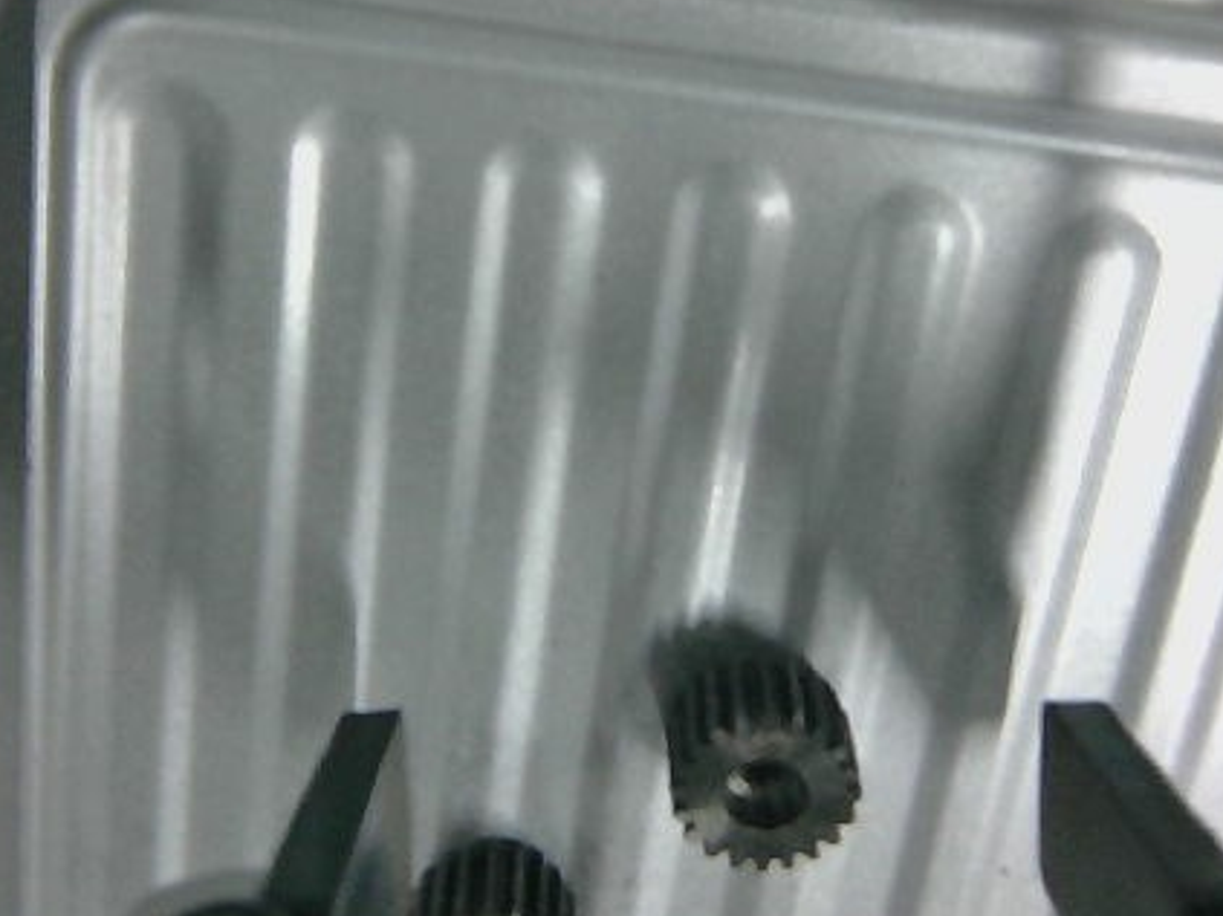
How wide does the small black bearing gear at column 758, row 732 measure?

20 mm

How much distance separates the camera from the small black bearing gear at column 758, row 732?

145 mm

